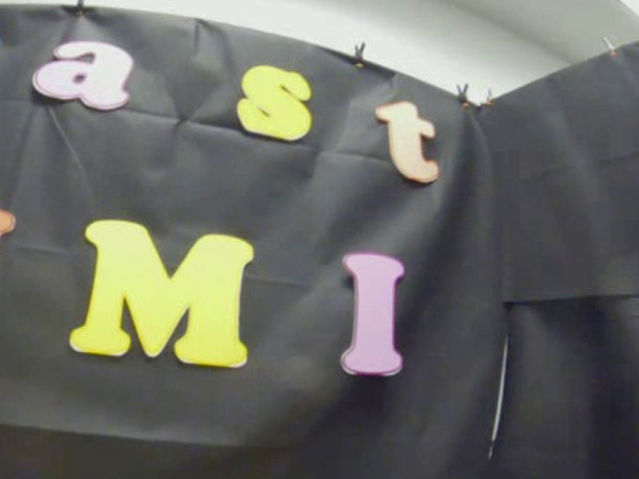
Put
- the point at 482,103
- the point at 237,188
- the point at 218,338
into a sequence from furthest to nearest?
the point at 482,103 → the point at 237,188 → the point at 218,338

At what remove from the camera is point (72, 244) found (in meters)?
0.806

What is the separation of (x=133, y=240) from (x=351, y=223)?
19.71 inches

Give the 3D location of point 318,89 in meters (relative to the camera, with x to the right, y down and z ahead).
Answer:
(0.031, -0.469, 1.231)

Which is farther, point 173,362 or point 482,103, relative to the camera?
point 482,103

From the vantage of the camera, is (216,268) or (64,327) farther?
(216,268)

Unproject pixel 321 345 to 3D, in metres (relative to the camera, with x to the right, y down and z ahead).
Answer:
(0.009, 0.249, 0.961)

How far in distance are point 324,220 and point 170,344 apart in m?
0.474

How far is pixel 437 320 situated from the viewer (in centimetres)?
113.9

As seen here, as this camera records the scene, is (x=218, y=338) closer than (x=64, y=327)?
No

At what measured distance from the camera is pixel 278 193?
1.056 metres

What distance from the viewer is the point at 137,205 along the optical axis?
89.6cm

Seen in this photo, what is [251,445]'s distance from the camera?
2.699 ft

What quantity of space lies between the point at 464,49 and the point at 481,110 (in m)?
0.408

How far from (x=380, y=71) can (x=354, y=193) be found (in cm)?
54.0

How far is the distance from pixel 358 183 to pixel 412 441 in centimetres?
70.4

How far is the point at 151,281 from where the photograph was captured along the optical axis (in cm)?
85.1

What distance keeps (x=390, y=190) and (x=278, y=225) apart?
0.338 meters

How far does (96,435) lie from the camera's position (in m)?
0.690

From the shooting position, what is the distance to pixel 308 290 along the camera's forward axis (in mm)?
995

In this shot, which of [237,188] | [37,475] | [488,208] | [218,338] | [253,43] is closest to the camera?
[37,475]

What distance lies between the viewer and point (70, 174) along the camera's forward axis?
33.70 inches

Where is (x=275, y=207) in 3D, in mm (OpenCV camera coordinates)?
(-93, -81, 1039)
